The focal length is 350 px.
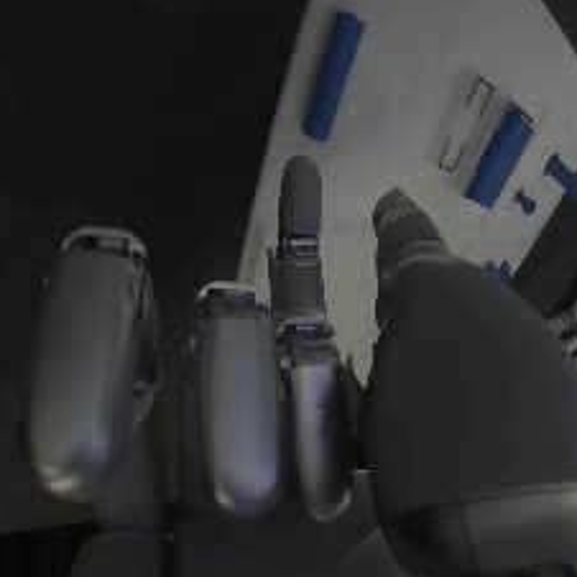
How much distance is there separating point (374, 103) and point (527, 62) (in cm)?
13.9

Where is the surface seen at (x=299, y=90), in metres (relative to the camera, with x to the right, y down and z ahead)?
(0.004, -0.078, 0.159)

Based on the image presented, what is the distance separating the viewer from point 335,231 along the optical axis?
0.722 feet

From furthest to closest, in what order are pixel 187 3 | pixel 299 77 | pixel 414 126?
pixel 414 126 → pixel 299 77 → pixel 187 3

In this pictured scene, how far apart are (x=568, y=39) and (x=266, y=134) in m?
0.26

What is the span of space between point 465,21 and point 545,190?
0.22 metres

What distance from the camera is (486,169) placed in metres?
0.22

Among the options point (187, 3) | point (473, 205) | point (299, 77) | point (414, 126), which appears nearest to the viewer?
point (187, 3)

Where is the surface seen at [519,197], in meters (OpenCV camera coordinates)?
(0.218, -0.070, 0.273)

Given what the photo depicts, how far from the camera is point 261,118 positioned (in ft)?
0.54

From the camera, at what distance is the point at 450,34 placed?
16.5 cm

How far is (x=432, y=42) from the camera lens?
165 millimetres

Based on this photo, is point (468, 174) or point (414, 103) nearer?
point (414, 103)

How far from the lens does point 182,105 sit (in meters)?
0.15

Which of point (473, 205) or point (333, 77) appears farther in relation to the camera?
point (473, 205)

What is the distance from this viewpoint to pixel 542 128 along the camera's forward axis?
0.23 metres

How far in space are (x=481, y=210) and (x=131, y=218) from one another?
0.907ft

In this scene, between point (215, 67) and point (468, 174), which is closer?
point (215, 67)

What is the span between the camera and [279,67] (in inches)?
6.02

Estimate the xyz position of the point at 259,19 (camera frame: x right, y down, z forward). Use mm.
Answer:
(-16, -96, 137)

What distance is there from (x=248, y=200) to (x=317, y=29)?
82 mm

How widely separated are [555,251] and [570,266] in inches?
5.66

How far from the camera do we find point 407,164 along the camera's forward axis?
21.3 cm
